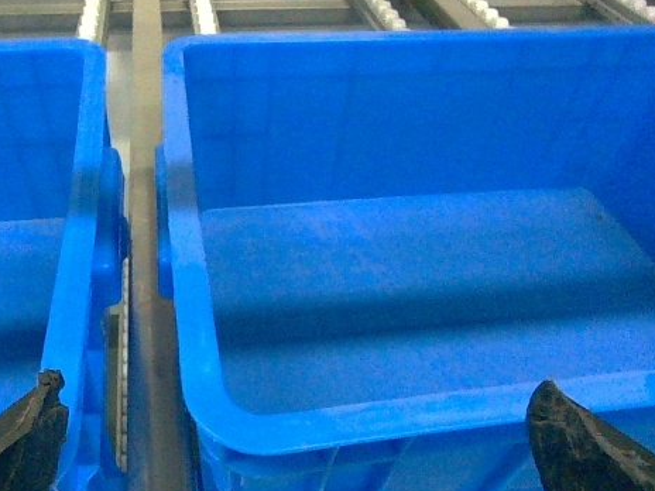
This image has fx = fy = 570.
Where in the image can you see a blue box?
(377,411)
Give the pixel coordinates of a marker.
Not found.
